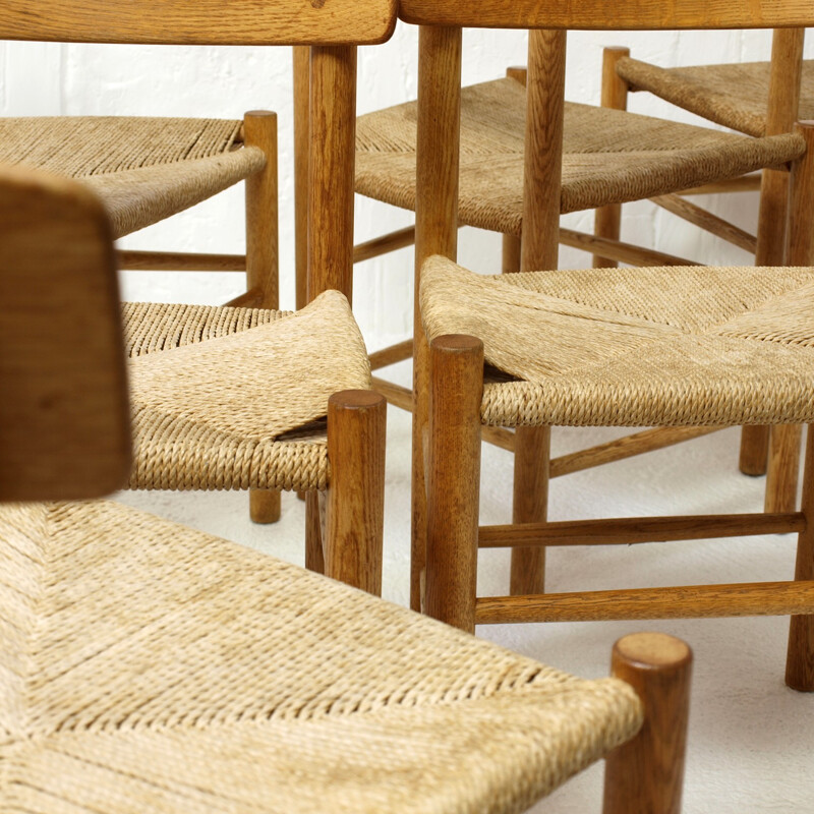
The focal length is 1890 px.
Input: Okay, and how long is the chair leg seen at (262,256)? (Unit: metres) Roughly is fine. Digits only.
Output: 0.4
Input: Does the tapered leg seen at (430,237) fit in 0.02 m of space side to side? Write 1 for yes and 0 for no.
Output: 0
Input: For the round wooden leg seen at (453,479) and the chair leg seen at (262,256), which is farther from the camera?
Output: chair leg
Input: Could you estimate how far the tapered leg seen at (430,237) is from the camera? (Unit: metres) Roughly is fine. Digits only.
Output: 1.6
